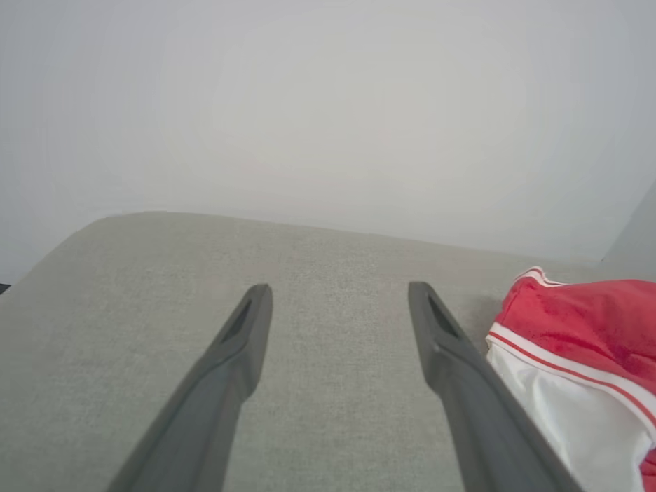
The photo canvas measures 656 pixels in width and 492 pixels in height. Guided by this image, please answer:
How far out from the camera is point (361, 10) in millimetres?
475

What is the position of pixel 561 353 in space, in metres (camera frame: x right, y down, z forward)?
(0.183, 0.085, 0.259)

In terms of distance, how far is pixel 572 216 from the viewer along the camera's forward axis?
2.258 feet

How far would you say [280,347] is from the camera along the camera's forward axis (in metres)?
0.288

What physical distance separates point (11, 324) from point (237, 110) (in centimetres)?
40.2

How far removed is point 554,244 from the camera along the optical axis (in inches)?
28.55

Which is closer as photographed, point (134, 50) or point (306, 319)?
point (306, 319)

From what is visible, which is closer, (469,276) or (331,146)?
(469,276)

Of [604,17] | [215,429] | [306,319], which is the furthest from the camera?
[604,17]

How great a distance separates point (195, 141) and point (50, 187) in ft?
0.991

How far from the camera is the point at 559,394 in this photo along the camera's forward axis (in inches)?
9.75

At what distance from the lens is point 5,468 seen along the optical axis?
0.202m

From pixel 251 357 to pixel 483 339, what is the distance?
0.289 metres

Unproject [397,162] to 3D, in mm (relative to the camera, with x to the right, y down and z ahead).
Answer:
(124, -150, 605)

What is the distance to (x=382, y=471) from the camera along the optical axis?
0.219 m

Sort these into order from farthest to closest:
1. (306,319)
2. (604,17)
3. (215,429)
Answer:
1. (604,17)
2. (306,319)
3. (215,429)

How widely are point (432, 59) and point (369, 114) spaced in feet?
0.416

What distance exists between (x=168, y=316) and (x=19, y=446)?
0.417 ft

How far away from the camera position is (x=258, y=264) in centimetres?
38.8

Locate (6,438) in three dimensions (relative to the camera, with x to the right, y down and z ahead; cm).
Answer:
(-20.3, 12.2, 21.7)

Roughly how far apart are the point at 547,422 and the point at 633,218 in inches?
28.19

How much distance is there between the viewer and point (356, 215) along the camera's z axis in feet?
2.165
